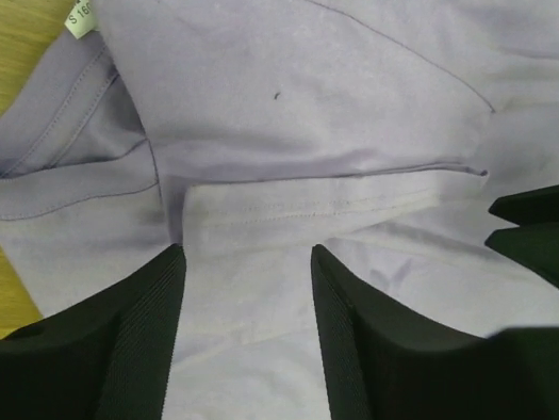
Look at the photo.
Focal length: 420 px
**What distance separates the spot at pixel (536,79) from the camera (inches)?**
around 11.1 in

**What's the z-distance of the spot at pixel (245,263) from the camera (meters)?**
around 0.243 m

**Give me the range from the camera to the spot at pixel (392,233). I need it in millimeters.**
around 283 mm

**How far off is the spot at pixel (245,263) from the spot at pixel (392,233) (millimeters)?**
around 105 mm

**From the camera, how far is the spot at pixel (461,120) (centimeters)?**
around 26.9 cm

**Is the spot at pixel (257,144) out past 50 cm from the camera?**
no

